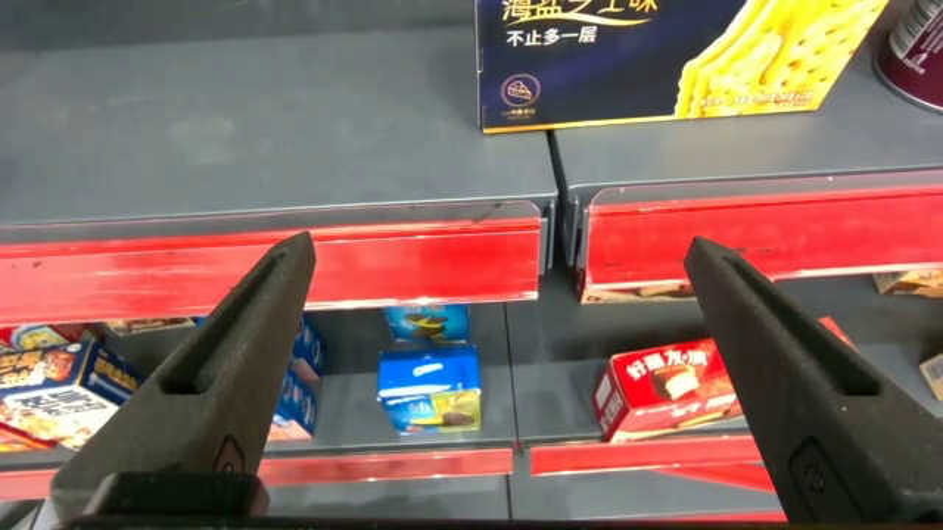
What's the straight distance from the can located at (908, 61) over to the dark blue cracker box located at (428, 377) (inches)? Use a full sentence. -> A straight line from the can located at (908, 61) to the dark blue cracker box located at (428, 377) would be 15 inches long.
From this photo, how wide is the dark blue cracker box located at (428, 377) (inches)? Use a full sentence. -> The real width of the dark blue cracker box located at (428, 377) is roughly 4 inches.
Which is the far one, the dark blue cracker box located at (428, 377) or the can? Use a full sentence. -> Of the dark blue cracker box located at (428, 377) and the can, the one sitting further away is the dark blue cracker box.
